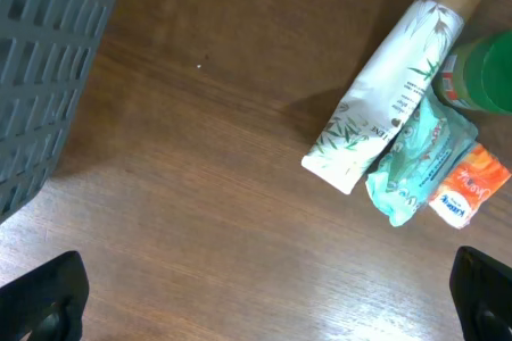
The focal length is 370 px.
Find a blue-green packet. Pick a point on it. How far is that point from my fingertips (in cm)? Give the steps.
Where the fingertips would meet: at (267, 270), depth ≈ 9.5 cm
Blue-green packet: at (436, 138), depth ≈ 32.9 cm
Ahead = object depth − fingertip depth = 32.9 − 9.5 = 23.4 cm
Right of the fingertips ≈ 14.8 cm
Down from the fingertips ≈ -3.5 cm
Distance = √(ahead² + right² + down²) = √(23.4² + 14.8² + (-3.5)²) = 27.9 cm
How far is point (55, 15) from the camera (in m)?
0.22
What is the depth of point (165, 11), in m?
0.34
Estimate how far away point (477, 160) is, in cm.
34.8
